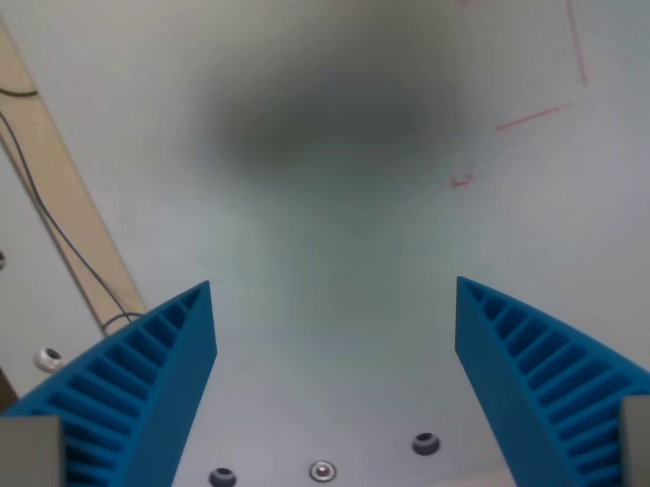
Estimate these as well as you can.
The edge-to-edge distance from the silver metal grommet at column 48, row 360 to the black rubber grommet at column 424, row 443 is 0.220 m.
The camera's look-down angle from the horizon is 70°.
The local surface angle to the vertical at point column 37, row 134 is 89°.
